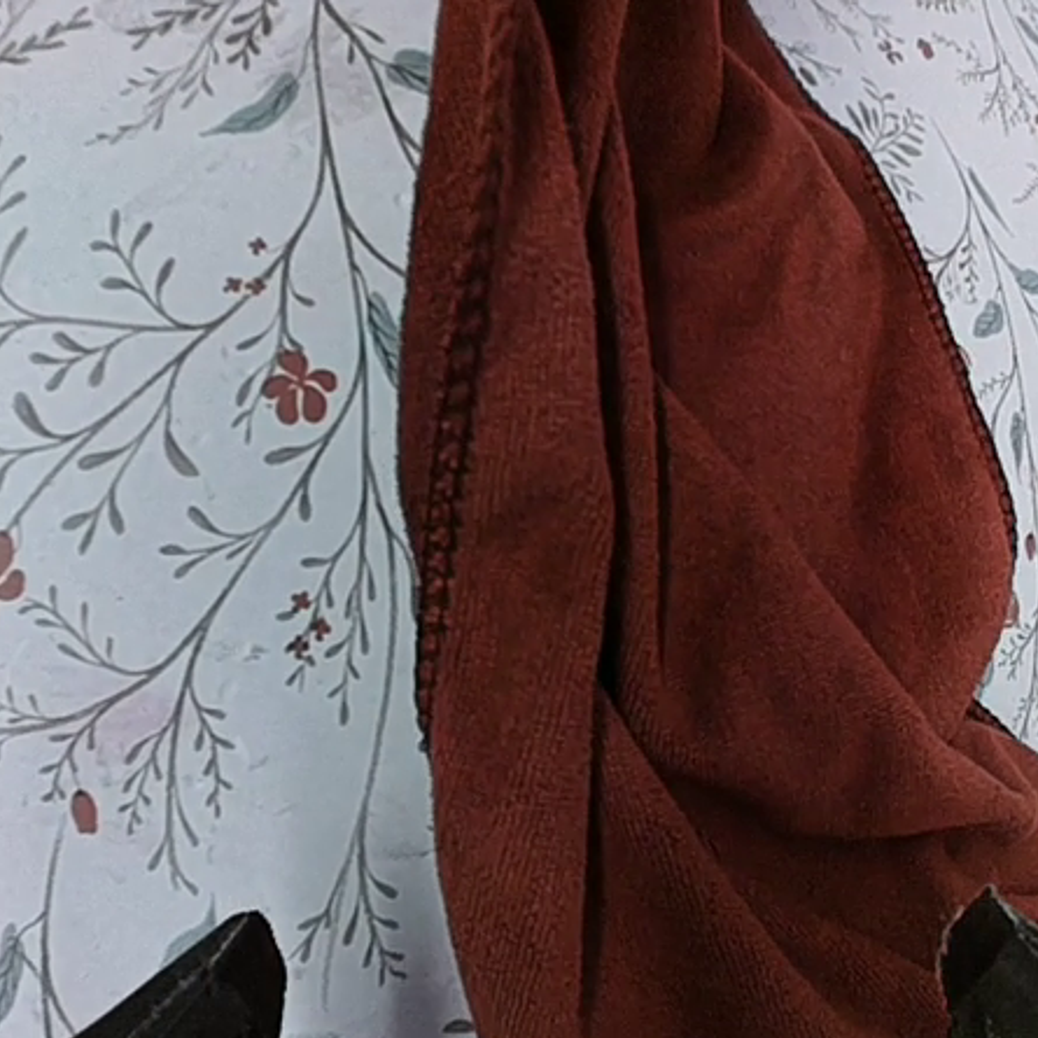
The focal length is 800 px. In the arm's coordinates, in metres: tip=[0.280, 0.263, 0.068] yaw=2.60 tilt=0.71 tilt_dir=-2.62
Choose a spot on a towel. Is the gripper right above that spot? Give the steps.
Towel: pixel (703, 491)
Going straight down, the gripper lands at: (534, 898)
Error right in the image ≈ 0.038 m
Error up in the image ≈ 0.076 m
Image right, in the arm's axes = (cos(yaw), sin(yaw)) = (cos(2.60), sin(2.60)) = (-0.857, 0.516)
Image up, in the arm's axes = (-sin(yaw), cos(yaw)) = (-0.516, -0.857)
Move = error right × image right + error up × image up = 0.038 × (-0.857, 0.516) + 0.076 × (-0.516, -0.857) = (-0.072, -0.046) m
Target = tip + move = (0.280, 0.263) + (-0.072, -0.046) = (0.208, 0.217) m
Distance to move = √((-0.072)² + (-0.046)²) = 0.085 m
Lined up (within 0.02 m)? 0.085 ≥ 0.02, so no
